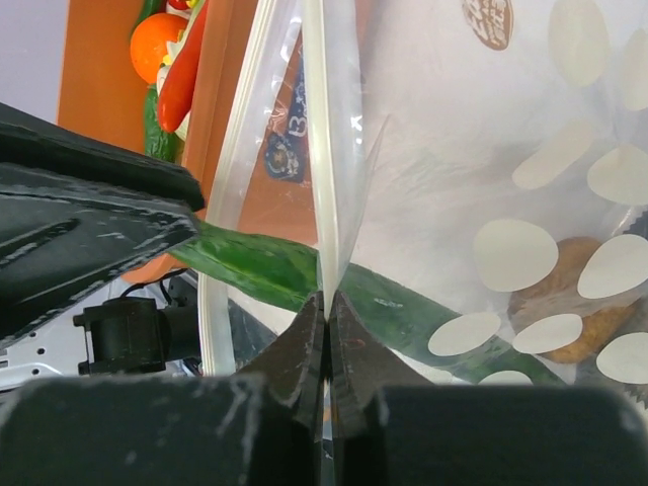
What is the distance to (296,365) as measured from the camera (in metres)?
0.081

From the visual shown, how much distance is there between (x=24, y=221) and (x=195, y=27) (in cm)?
18.1

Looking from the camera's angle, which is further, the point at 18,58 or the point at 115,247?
the point at 18,58

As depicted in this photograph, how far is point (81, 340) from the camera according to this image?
43.8 cm

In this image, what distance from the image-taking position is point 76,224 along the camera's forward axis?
0.125 m

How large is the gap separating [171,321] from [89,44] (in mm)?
307

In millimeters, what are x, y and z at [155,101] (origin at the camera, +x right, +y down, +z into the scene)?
(-142, -119, 359)

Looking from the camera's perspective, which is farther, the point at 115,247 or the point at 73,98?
the point at 73,98

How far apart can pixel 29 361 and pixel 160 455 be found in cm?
48.2

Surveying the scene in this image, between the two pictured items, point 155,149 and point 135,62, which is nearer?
point 155,149

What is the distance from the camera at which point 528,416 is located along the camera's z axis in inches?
1.13

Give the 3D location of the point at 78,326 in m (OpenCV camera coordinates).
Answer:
(-0.256, 0.086, 0.444)

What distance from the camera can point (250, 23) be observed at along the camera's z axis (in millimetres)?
259

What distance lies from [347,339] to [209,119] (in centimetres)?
20.2

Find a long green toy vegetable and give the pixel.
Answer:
[256,265]

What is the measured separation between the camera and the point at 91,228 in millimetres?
128

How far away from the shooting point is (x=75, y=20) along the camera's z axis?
1.368 feet

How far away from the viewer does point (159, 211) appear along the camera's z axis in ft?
0.432
